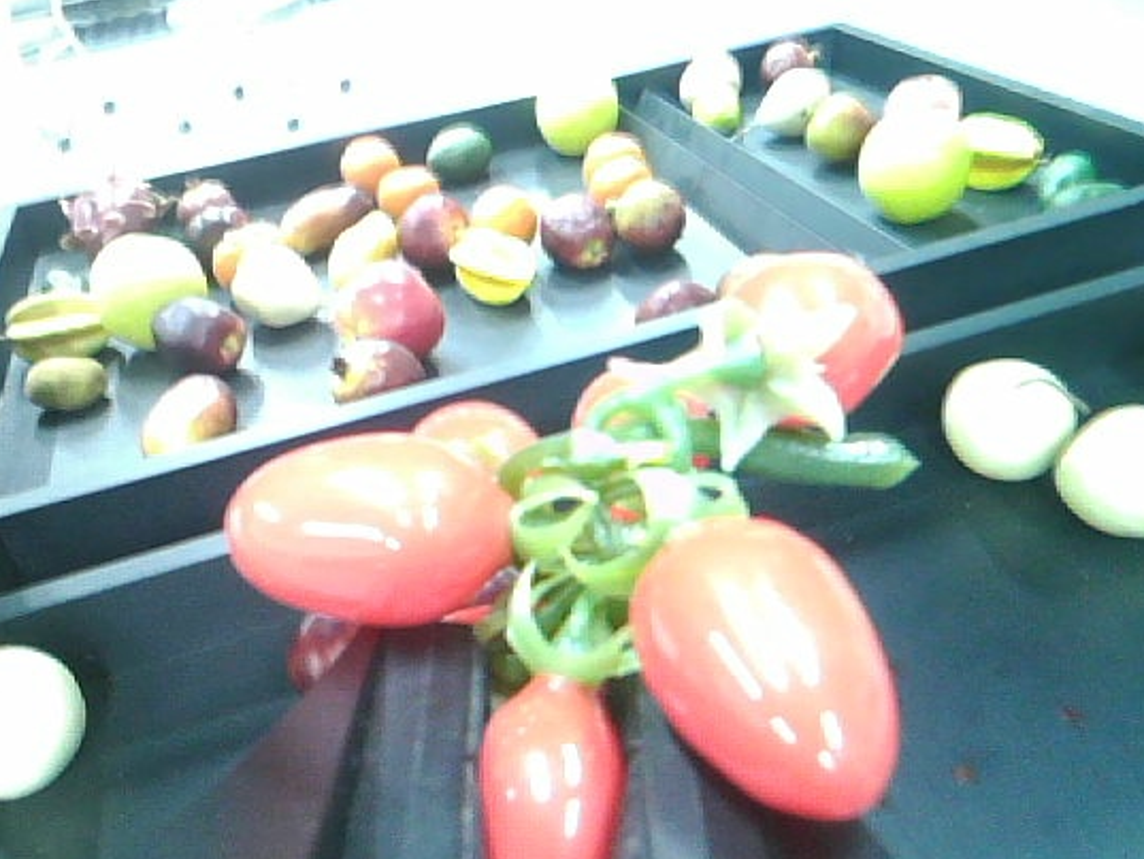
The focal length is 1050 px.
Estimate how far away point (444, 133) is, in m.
1.403
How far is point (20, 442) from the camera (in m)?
0.977
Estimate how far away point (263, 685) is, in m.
0.685
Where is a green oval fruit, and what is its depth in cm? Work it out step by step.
Position in the image: (58, 384)
Edge pixels: (66, 357), (66, 410)
Size in pixels = 410 - 357 = 53 px
True size ~ 5.1 cm
Distance from the camera = focal length * true size / size in pixels = 1050 * 5.1 / 53 = 101.0 cm
